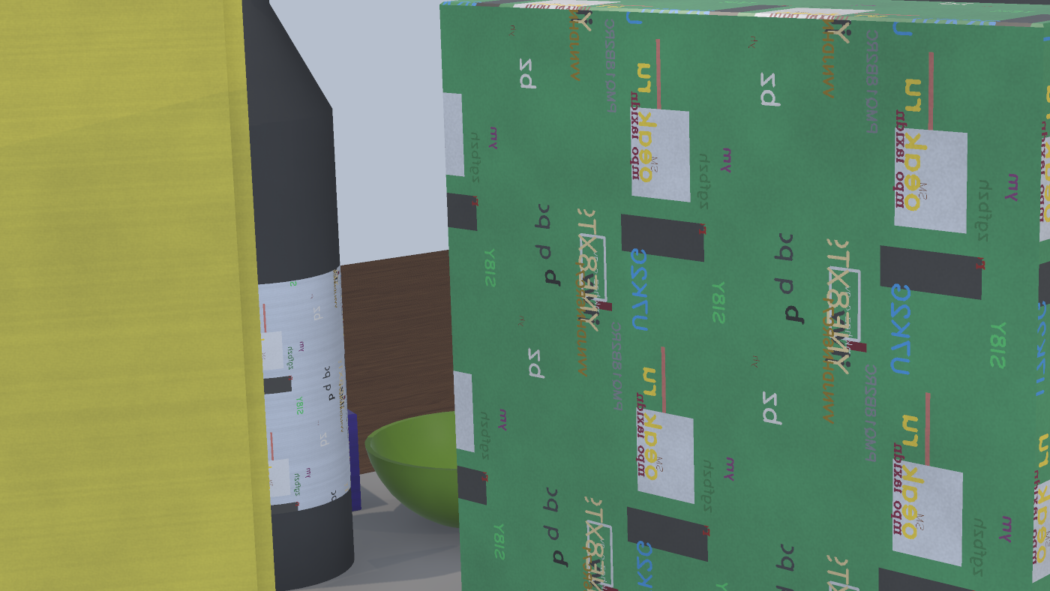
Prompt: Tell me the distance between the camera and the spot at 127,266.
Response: 667mm

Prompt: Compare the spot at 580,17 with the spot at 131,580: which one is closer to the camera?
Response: The spot at 580,17

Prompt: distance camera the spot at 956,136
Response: 495mm

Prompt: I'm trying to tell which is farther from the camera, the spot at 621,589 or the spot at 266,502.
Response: The spot at 266,502

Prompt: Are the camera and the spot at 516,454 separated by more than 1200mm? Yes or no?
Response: No

